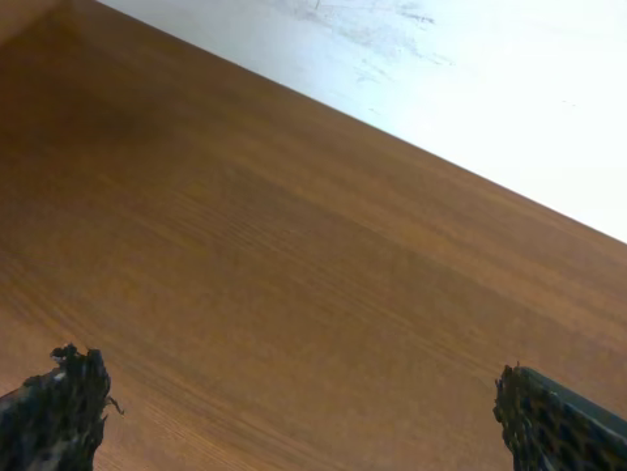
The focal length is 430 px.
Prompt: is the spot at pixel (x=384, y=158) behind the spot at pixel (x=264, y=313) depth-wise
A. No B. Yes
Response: B. Yes

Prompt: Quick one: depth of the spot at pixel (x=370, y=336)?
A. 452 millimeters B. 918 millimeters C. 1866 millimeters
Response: A. 452 millimeters

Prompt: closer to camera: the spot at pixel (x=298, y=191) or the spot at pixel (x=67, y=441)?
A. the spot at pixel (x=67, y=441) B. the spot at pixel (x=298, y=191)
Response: A. the spot at pixel (x=67, y=441)

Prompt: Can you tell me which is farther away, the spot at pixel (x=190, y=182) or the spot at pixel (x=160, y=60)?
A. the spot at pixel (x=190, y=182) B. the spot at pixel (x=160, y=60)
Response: B. the spot at pixel (x=160, y=60)

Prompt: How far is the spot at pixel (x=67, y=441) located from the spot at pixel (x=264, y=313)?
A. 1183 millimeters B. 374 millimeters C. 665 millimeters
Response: B. 374 millimeters

